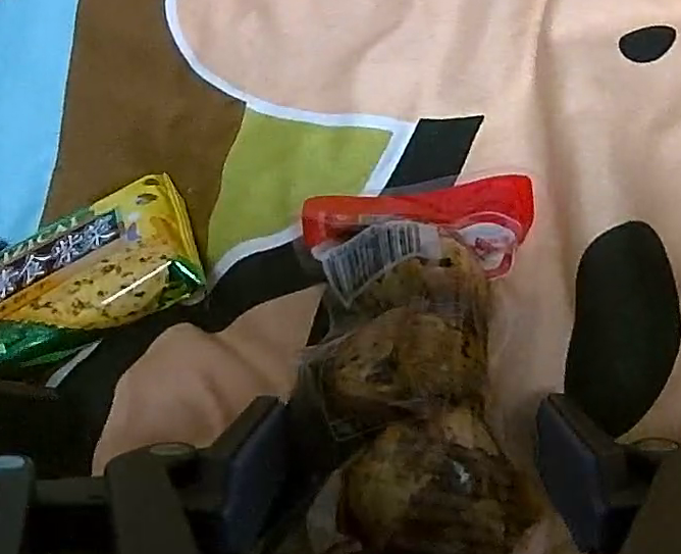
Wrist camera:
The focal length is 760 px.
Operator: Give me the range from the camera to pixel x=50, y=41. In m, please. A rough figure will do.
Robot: 0.23 m
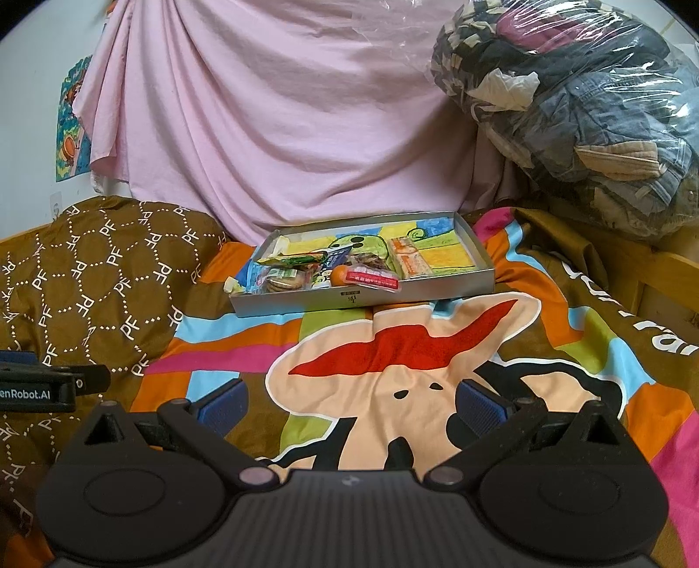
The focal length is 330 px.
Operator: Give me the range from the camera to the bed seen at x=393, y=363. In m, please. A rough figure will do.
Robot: 0.33 m
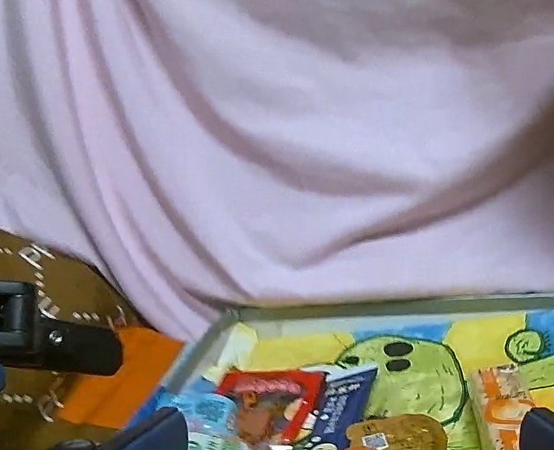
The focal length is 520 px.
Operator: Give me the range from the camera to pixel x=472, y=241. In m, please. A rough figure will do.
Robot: 0.45 m
